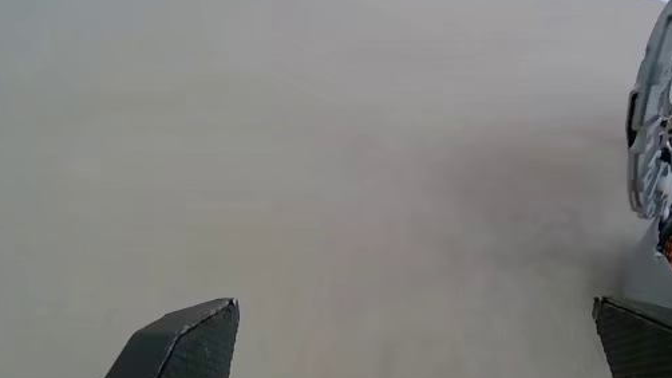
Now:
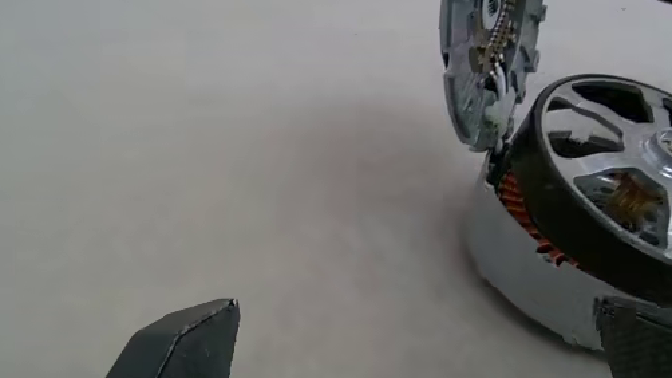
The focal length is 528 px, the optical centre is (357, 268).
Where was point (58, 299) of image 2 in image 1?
[247, 325]
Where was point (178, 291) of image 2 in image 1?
[353, 328]
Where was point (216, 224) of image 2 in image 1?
[381, 266]
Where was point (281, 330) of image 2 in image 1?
[451, 376]
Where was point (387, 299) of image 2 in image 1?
[548, 355]
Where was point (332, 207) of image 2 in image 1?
[487, 259]
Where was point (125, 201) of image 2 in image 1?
[298, 238]
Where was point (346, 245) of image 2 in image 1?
[503, 298]
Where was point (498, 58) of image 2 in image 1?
out of view
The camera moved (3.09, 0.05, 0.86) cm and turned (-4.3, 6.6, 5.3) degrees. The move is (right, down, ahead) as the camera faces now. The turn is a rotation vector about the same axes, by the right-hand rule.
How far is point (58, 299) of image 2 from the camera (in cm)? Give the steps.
In image 1: (247, 325)
Lens distortion: small
Corrected for the turn = (247, 325) rotated by (4.3, -6.6, -5.3) degrees = (187, 299)
Disparity in x = 187 − 58 = 129 px
Pixels from centre = 187 − 357 = -170 px
Depth = (focal length × move right − pixels from centre × move ahead) ÷ disparity = (528 × 3.09 − (-170) × 0.86) ÷ 129 = (1631.52 − (-146.2)) ÷ 129 = 1777.72 ÷ 129 = 13.8 cm
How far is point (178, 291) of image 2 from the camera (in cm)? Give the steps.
In image 1: (353, 328)
Lens distortion: small
Corrected for the turn = (353, 328) rotated by (4.3, -6.6, -5.3) degrees = (296, 291)
Disparity in x = 296 − 178 = 118 px
Pixels from centre = 296 − 357 = -61 px
Depth = (focal length × move right − pixels from centre × move ahead) ÷ disparity = (528 × 3.09 − (-61) × 0.86) ÷ 118 = (1631.52 − (-52.46)) ÷ 118 = 1683.98 ÷ 118 = 14.3 cm
